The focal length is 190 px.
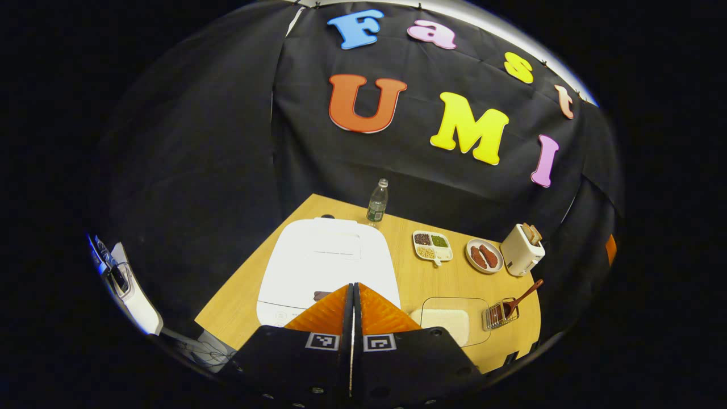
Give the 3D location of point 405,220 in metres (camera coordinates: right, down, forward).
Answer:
(0.172, 0.066, 0.698)

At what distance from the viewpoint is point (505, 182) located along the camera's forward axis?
0.640 m

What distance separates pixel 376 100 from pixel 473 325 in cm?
88.9

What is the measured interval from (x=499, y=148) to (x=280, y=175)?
102.4 cm

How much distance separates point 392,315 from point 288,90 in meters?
0.875

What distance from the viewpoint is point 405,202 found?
2.559ft

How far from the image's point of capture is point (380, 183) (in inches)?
21.31

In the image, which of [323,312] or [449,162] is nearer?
[323,312]

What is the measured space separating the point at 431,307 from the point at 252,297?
1.391 feet

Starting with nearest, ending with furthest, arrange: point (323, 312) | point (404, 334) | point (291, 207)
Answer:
point (404, 334), point (323, 312), point (291, 207)

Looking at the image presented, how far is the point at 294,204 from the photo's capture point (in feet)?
2.939

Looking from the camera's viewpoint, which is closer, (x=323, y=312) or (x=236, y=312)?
(x=323, y=312)

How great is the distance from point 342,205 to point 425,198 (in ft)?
1.166

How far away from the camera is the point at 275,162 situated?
760 millimetres

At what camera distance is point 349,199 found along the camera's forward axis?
0.812 m

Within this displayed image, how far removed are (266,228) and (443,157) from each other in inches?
36.72

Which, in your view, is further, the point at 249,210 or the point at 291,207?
the point at 291,207

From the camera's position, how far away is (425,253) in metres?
0.524

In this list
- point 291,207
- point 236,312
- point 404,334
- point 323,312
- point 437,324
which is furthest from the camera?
point 291,207

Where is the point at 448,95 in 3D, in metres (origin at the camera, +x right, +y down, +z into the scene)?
(0.336, -0.488, 0.522)

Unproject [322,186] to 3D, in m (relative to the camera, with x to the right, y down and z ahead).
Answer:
(-0.181, -0.104, 0.813)

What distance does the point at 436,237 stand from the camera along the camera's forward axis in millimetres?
601

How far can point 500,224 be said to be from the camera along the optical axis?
0.733 metres
